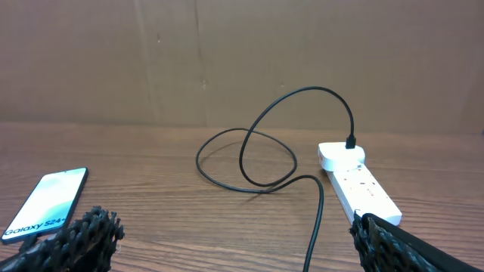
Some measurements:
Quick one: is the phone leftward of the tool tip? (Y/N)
Y
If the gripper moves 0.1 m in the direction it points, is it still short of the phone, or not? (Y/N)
Y
